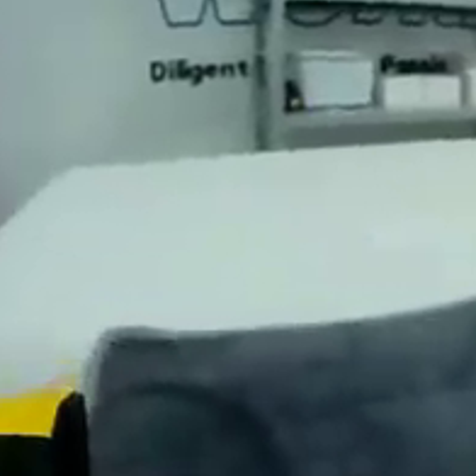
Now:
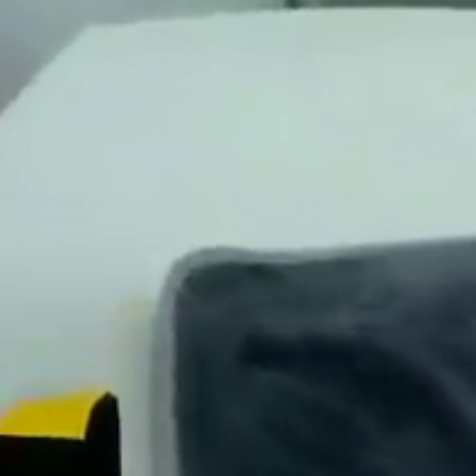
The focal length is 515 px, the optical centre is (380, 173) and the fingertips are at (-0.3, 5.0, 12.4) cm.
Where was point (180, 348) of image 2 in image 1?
[99, 398]
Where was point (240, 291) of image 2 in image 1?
[146, 358]
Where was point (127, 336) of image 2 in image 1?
[67, 384]
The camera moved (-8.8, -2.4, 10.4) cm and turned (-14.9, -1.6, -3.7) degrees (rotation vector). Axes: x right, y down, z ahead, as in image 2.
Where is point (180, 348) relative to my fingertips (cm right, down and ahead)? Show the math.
Same point in image 1: (99, 398)
Lens distortion: too large to triangulate
Estimated depth ≈ 19.0 cm
Right of the camera ≈ -8.1 cm
Down from the camera ≈ 7.2 cm
Offset = (right, down, depth) − fingertips = (-8.1, 7.2, 19.0) − (-0.3, 5.0, 12.4) = (-7.8, 2.2, 6.6) cm
If I closed now, would that point be between the fingertips? no
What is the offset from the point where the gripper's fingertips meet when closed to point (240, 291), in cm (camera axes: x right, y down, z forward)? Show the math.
Same point in image 1: (146, 358)
Lens distortion: too large to triangulate
Estimated depth ≈ 22.4 cm
Right of the camera ≈ -6.3 cm
Down from the camera ≈ 5.4 cm
Offset = (right, down, depth) − fingertips = (-6.3, 5.4, 22.4) − (-0.3, 5.0, 12.4) = (-6.0, 0.4, 10.0) cm
If I closed now, would that point be between the fingertips? no
